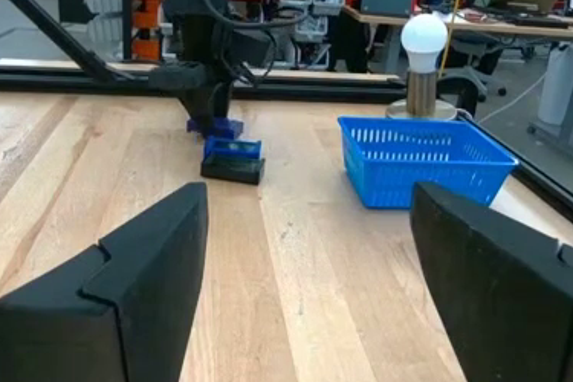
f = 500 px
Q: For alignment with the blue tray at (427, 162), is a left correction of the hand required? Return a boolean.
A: False
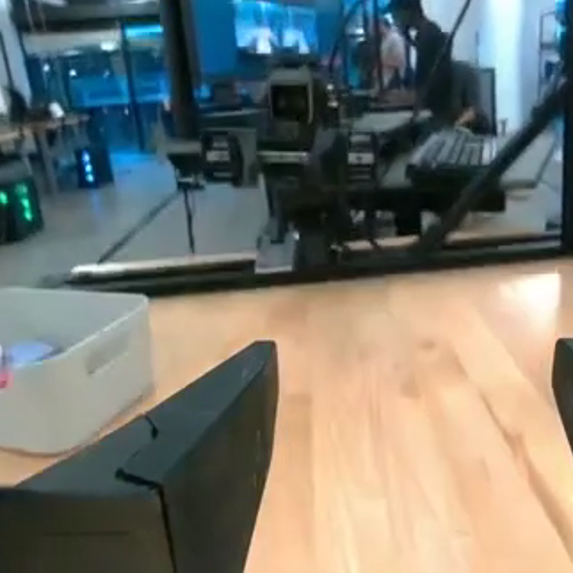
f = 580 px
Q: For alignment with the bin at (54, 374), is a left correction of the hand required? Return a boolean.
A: True
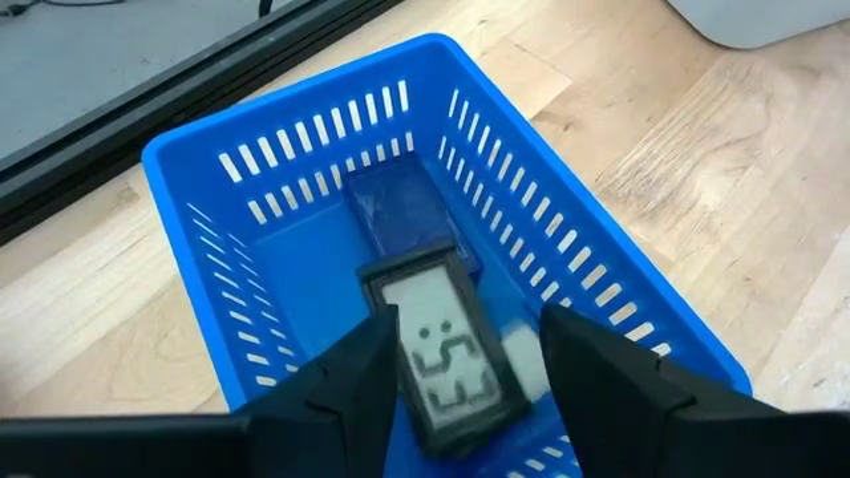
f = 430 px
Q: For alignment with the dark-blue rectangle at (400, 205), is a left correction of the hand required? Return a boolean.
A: True
